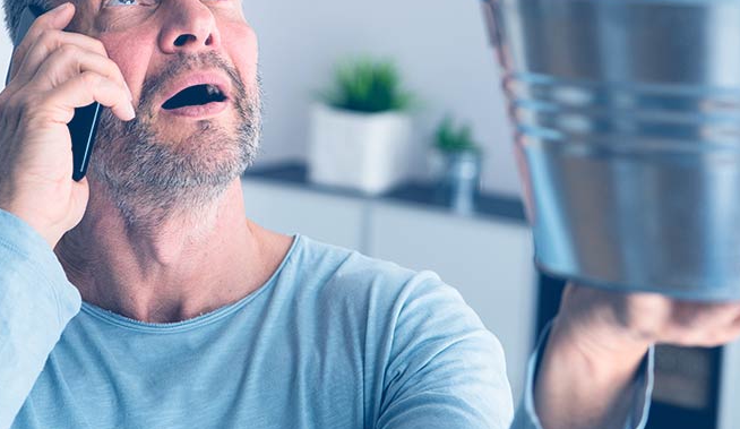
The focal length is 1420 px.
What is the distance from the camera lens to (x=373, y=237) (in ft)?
11.9

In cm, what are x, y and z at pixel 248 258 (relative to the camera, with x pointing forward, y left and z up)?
(143, 12, -4)

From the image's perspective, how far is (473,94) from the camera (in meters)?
3.80

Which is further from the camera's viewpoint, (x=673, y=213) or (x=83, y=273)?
(x=83, y=273)

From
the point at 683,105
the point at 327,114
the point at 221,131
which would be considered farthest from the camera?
the point at 327,114

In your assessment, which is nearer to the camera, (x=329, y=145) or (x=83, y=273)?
(x=83, y=273)

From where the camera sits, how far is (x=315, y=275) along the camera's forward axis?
55.6 inches

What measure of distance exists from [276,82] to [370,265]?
281 cm

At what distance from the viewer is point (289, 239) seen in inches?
58.6

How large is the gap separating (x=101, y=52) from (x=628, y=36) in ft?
2.40

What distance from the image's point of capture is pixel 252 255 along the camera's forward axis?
4.70 ft

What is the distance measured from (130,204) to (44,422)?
0.22m

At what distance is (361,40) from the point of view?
3986 millimetres

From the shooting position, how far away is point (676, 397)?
3.27 metres

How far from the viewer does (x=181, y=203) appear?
1385 millimetres

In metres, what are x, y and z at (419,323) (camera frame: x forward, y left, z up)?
(1.33, -0.05, -0.10)

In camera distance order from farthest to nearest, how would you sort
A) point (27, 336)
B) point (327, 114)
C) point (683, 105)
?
point (327, 114) → point (27, 336) → point (683, 105)

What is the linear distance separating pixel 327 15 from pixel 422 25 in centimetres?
32

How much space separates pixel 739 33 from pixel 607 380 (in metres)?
0.27

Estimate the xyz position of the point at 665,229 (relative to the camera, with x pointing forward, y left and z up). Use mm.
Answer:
(636, -133, -7)

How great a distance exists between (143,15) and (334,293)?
341mm

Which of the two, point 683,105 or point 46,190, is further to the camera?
point 46,190

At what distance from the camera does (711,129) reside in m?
0.62
